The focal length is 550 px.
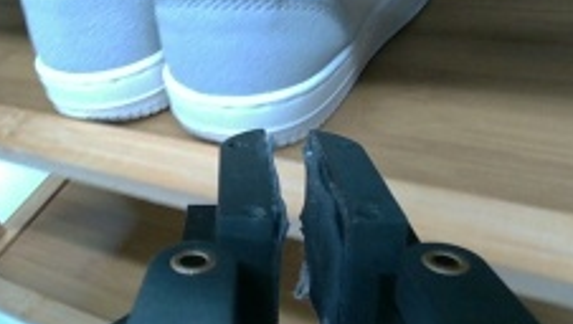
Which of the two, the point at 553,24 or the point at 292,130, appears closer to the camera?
the point at 292,130

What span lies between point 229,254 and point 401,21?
6.41 inches

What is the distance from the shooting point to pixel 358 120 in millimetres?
181

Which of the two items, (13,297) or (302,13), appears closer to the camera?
(302,13)

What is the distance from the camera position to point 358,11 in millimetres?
176

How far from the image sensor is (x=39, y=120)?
20.1 centimetres

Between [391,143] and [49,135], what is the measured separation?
12.0 centimetres

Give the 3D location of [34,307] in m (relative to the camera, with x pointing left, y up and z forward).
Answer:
(0.170, -0.098, 0.359)

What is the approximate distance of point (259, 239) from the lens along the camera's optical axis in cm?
7.7

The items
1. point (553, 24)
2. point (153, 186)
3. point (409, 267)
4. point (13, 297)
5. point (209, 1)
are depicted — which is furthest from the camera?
point (13, 297)

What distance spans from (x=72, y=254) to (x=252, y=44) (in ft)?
0.99

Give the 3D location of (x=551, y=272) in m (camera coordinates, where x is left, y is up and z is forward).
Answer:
(-0.059, -0.025, 0.130)

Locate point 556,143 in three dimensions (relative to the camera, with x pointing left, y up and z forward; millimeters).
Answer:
(-76, 6, 164)

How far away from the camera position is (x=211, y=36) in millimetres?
151

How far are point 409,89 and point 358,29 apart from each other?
0.03m

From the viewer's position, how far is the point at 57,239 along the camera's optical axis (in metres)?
0.41

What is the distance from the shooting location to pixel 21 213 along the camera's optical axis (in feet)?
1.40

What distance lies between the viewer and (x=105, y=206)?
1.396ft

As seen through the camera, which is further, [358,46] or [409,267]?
[358,46]

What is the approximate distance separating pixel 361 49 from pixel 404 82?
0.02 meters

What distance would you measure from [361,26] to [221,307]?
0.14 metres

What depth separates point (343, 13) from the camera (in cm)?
16.5

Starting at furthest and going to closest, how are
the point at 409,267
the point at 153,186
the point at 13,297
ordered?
the point at 13,297, the point at 153,186, the point at 409,267
